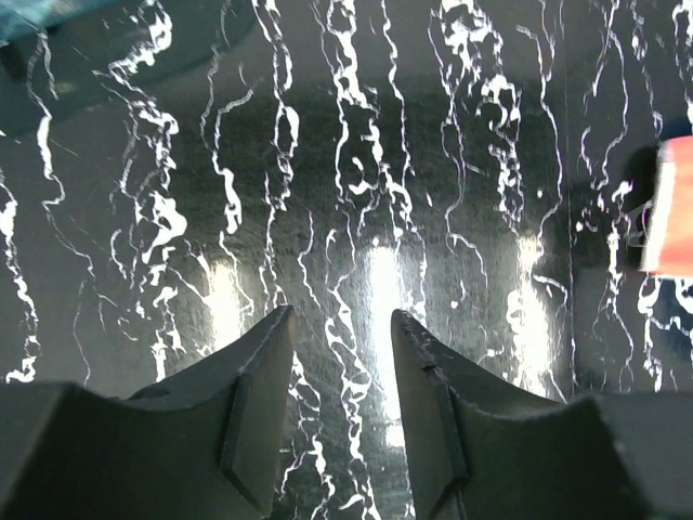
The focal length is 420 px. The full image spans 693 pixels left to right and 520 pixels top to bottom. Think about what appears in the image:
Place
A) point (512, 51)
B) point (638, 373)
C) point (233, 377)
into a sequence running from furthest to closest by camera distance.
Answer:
point (638, 373) > point (512, 51) > point (233, 377)

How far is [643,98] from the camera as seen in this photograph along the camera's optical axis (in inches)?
15.05

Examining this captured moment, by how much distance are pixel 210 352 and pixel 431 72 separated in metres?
0.305

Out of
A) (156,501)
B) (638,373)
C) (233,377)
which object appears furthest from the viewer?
(638,373)

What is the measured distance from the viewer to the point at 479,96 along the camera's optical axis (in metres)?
0.367

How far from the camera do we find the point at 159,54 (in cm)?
33.8

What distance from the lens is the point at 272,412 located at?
0.391 ft

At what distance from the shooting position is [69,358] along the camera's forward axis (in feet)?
1.136

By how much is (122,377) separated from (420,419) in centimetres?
32.9

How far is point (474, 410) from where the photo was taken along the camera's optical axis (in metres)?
0.064

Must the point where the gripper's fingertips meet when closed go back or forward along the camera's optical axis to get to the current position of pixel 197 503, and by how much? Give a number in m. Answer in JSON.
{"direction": "back", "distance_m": 0.080}

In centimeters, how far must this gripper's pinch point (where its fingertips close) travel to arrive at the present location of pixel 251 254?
22.3

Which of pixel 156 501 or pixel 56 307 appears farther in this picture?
pixel 56 307

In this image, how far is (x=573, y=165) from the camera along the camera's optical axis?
1.245 ft

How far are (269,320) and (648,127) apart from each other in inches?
16.51

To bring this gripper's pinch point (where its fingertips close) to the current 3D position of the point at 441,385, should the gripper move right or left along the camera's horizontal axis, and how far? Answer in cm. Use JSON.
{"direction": "right", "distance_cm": 2.0}

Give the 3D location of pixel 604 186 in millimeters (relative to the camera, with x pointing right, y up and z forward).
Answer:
(236, 71, 384)

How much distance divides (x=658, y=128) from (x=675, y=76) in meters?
0.049

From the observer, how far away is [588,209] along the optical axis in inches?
15.11

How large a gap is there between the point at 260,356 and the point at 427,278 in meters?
0.287

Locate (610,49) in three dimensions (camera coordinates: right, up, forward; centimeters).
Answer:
(23.6, 19.3, 37.6)

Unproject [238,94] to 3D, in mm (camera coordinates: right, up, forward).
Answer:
(-90, 139, 346)

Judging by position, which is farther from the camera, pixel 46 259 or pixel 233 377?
pixel 46 259

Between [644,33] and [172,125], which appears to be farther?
[644,33]

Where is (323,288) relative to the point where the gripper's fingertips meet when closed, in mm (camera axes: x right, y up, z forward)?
(-20, -2, 215)

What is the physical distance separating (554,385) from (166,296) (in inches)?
14.12

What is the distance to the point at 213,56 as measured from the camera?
0.342 m
